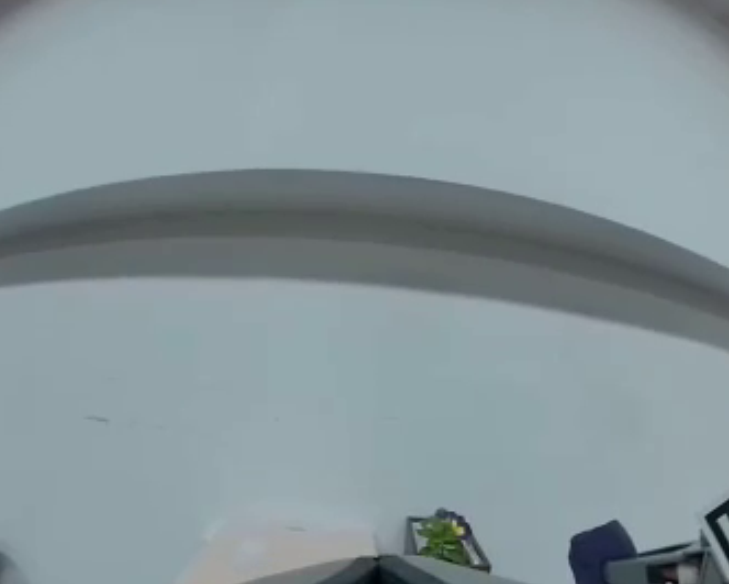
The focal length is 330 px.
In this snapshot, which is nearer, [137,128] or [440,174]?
[440,174]

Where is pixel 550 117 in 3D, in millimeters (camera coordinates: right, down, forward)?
(377, -391, 657)

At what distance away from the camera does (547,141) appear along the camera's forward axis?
634mm

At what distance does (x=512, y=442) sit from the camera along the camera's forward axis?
0.611 m

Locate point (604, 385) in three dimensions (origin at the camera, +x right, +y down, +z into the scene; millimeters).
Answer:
(561, 183, 647)

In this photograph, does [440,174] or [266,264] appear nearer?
[440,174]

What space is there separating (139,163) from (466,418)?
0.840 meters

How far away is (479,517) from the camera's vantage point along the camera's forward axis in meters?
0.563

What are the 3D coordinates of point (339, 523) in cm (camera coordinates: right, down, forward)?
(-5.6, 46.6, 56.2)

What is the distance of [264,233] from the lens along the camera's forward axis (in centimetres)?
73.6

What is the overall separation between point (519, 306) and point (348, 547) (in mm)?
612

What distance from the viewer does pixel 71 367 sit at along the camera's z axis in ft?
2.164

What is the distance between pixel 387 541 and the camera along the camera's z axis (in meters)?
0.550

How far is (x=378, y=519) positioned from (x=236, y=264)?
0.625 meters

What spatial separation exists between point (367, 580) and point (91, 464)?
88.8cm

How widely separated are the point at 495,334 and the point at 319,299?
1.233ft

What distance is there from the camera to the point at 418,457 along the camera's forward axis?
0.603m

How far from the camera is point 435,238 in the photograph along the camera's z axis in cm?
73.3

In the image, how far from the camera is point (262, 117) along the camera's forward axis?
0.639 m

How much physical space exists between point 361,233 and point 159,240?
0.466 m
